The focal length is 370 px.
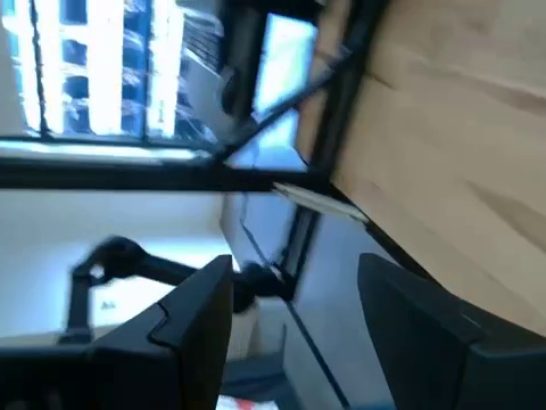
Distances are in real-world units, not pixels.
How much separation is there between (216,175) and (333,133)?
0.212 metres

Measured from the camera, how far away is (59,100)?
315.3cm

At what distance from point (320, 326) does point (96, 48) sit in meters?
2.869

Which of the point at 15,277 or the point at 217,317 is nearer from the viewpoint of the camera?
the point at 217,317

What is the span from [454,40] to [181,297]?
469mm

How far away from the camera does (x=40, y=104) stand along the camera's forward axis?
10.157ft

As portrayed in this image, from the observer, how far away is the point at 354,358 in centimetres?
198.9

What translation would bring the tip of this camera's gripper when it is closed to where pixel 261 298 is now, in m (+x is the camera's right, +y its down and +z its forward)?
(-0.033, 0.171, 0.638)

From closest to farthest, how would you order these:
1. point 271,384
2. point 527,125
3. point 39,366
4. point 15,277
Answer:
point 39,366
point 527,125
point 271,384
point 15,277

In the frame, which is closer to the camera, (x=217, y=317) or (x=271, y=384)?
(x=217, y=317)

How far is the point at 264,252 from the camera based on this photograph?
3.070m

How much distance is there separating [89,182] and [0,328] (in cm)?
288.1

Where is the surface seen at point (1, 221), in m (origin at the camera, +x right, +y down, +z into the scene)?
(-2.353, 0.143, 3.130)

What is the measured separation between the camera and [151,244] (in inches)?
143.03

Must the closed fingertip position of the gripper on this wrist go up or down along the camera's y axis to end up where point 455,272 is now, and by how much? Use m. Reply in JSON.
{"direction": "down", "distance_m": 0.059}

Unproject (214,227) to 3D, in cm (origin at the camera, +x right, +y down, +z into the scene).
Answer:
(-63.7, 24.0, 401.0)

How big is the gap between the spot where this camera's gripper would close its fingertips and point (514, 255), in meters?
0.346

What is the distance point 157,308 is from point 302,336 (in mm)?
2590

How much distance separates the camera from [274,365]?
2.704m

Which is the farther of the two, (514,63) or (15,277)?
(15,277)

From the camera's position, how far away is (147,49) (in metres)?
3.287

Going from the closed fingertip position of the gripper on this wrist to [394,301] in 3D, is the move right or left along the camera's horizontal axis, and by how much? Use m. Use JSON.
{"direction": "right", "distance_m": 0.019}

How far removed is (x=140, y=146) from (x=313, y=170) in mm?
3271

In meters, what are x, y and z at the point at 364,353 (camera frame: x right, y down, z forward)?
(0.473, 0.767, 1.910)

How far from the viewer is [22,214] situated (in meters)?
3.181

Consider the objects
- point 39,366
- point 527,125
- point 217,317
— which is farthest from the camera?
point 527,125

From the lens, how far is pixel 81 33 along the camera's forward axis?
3.006 m
